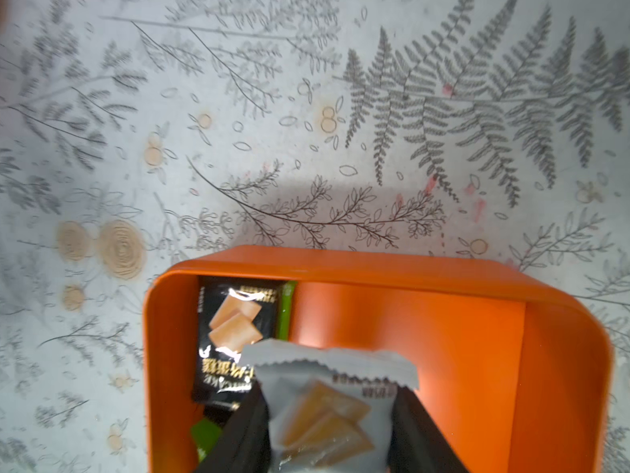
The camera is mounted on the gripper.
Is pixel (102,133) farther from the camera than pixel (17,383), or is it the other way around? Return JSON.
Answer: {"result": "pixel (17,383)"}
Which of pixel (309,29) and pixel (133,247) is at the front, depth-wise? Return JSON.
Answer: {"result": "pixel (309,29)"}
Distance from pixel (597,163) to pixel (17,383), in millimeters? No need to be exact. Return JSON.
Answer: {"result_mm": 418}
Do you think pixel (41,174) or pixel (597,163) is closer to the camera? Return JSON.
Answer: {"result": "pixel (597,163)"}
